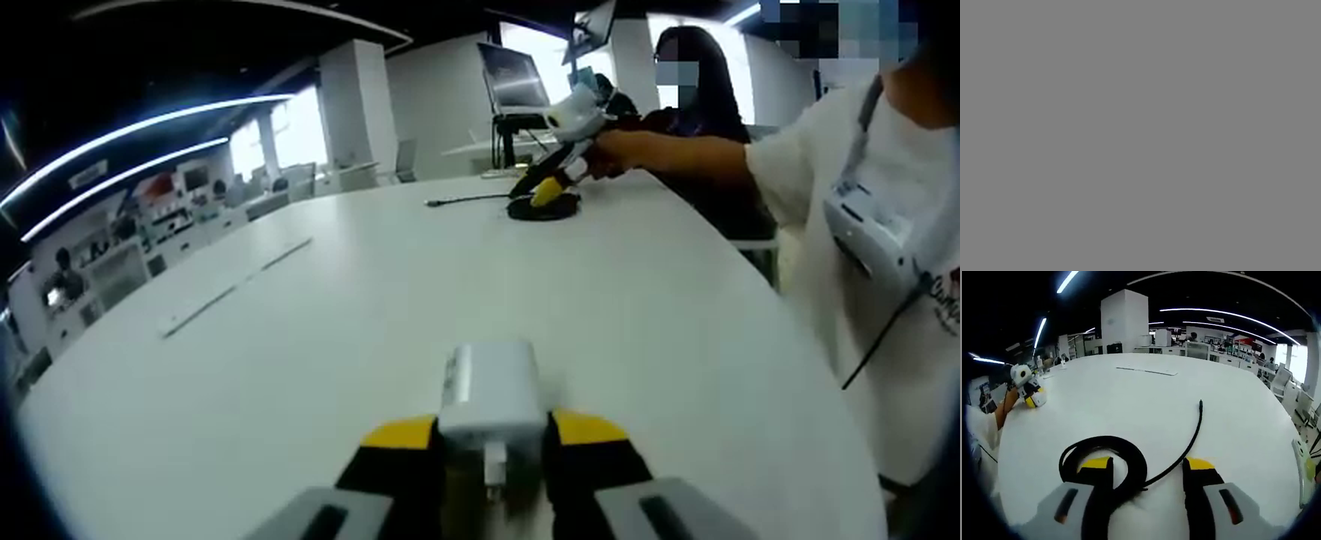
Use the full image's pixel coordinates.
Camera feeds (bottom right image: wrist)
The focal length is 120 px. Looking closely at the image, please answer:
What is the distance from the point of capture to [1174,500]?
83 mm

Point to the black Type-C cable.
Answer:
(1137, 464)

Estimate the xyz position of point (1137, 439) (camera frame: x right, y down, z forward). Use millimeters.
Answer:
(-14, 42, 155)

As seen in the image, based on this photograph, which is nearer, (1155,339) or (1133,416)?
(1133,416)

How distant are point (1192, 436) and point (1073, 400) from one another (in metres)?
0.285

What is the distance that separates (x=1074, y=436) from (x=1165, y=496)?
0.151m

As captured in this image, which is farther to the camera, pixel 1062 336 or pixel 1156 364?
pixel 1062 336

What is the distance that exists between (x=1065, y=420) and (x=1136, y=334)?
343.9cm

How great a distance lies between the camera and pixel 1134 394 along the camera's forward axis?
0.276m

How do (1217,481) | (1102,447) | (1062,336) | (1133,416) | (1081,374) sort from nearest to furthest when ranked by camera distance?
(1217,481) → (1102,447) → (1133,416) → (1081,374) → (1062,336)

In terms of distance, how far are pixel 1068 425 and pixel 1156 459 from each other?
6.53 inches

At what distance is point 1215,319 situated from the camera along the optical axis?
13.116 feet

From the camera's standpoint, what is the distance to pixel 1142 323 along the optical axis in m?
2.908

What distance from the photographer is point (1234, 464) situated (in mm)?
105

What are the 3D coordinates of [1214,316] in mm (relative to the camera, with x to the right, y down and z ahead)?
(3320, -4558, 3843)

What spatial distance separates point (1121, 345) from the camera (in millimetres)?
2848

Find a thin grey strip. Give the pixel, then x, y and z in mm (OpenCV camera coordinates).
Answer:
[1147, 371], at (0, -145, 456)

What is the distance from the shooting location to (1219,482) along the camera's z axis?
6.1 cm

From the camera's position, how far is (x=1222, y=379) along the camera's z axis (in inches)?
15.27
